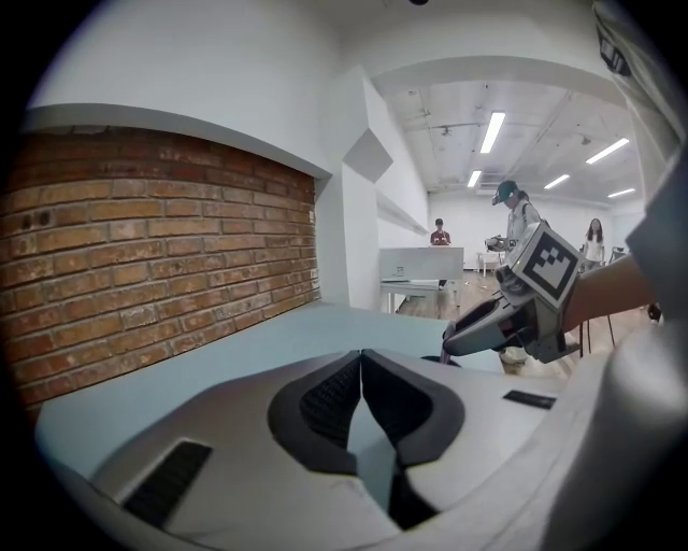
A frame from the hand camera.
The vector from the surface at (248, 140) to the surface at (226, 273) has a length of 450mm.
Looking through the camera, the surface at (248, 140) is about 386mm away.
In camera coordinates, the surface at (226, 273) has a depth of 471mm.
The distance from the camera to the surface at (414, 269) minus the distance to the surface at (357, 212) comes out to 236mm.
